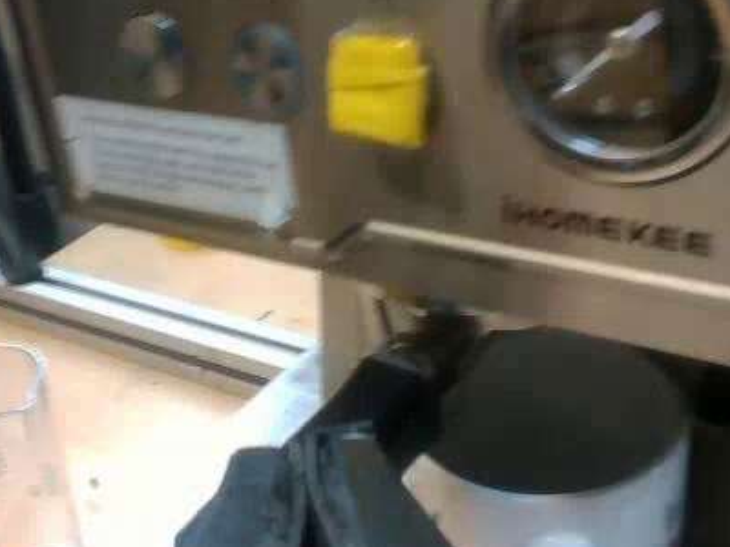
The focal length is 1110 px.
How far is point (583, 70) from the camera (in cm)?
19.6
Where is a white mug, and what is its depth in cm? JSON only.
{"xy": [552, 478], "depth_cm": 29.4}
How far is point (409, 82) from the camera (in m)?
0.210
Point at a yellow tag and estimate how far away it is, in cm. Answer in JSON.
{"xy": [376, 73], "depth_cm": 21.3}
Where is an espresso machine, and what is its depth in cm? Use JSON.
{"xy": [495, 70], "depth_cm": 20.4}
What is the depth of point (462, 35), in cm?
20.5
